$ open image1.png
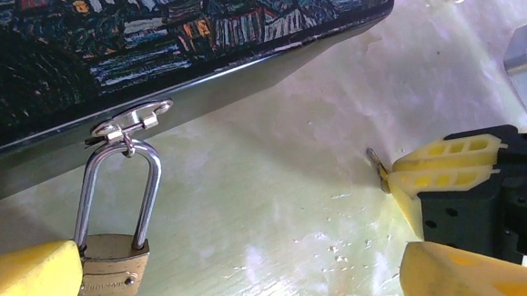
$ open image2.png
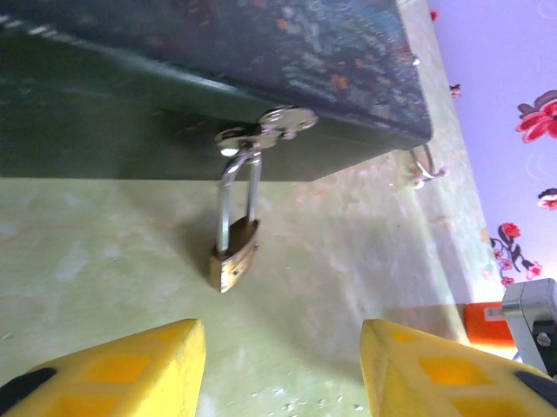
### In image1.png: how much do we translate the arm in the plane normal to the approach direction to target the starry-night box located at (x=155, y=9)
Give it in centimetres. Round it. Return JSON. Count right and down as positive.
{"right_cm": -2, "down_cm": -5}

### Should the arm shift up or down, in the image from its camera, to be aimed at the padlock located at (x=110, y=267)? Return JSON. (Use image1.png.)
{"estimate": "down"}

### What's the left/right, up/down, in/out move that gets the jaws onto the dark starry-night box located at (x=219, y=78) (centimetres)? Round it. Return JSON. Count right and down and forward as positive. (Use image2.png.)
{"right_cm": -2, "down_cm": -6, "forward_cm": 2}

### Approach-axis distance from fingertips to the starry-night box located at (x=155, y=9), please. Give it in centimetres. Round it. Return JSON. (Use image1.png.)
{"estimate_cm": 3}

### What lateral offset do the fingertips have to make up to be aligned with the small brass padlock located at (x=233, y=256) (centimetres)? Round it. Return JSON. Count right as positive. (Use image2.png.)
{"right_cm": -2}

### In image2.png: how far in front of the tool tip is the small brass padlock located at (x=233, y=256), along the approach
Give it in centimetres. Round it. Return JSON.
{"estimate_cm": 5}

